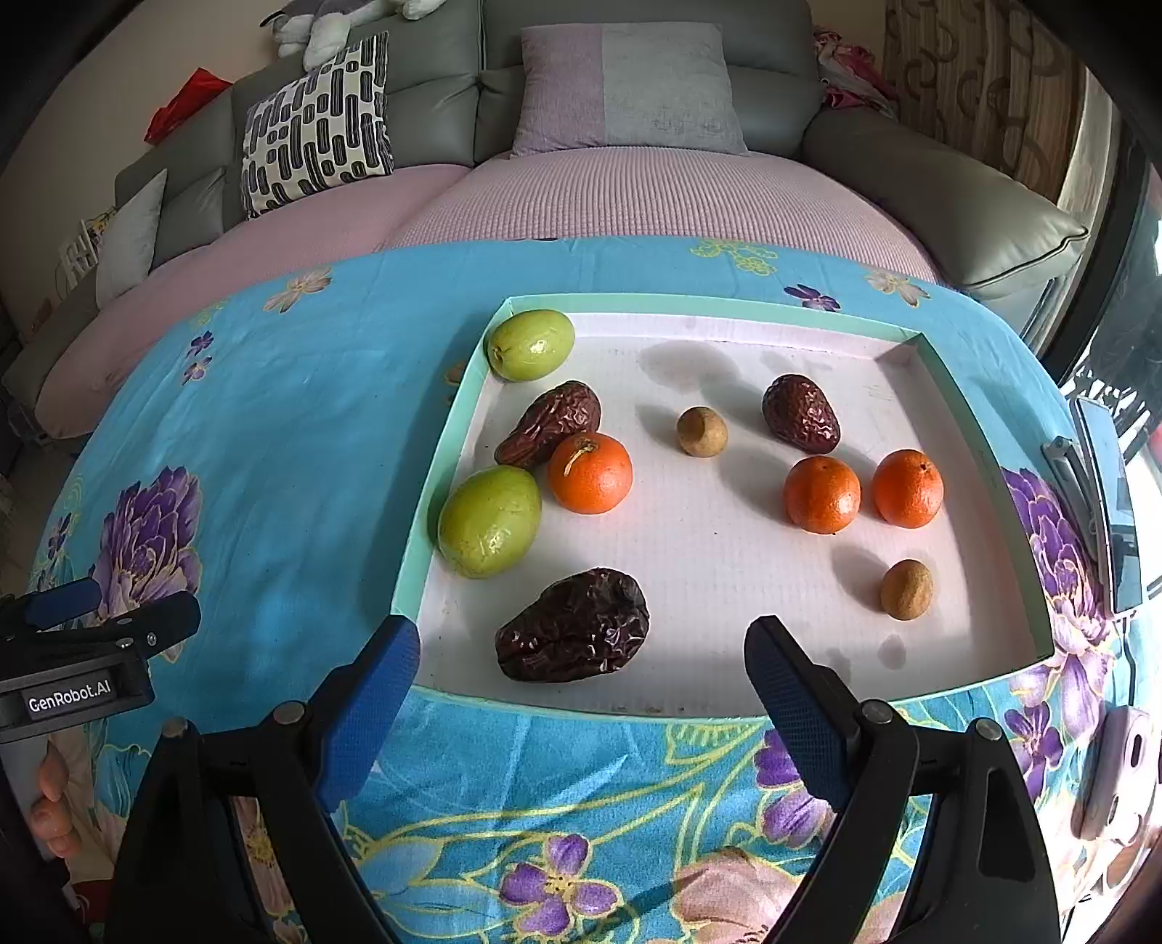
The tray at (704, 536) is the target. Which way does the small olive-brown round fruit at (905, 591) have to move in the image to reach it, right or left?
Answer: left
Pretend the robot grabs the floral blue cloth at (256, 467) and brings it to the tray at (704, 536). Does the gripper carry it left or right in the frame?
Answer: right
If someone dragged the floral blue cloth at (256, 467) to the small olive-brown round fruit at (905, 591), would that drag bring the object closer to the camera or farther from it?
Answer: closer
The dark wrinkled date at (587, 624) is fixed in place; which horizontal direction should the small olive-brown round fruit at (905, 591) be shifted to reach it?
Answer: left
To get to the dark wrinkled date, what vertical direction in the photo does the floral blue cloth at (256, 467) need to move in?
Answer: down
